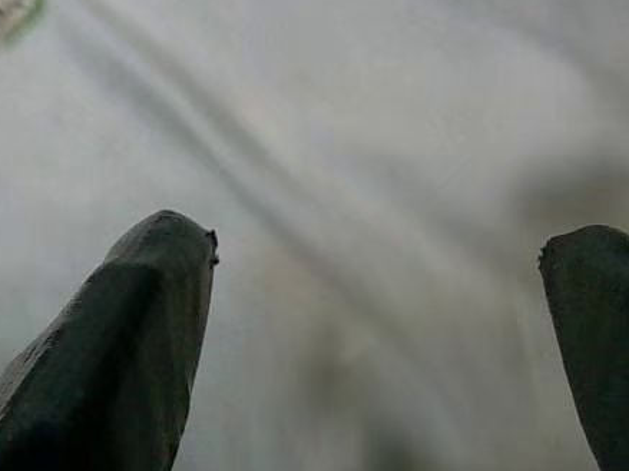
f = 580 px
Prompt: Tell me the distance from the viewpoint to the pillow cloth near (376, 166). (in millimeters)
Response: About 131 mm.

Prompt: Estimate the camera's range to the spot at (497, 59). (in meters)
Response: Roughly 0.136 m.

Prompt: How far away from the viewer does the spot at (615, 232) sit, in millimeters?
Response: Around 93 mm.

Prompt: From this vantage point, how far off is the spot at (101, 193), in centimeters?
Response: Maybe 15.6 cm.

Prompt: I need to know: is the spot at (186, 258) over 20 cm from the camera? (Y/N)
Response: N

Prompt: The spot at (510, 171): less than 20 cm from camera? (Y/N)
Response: Y

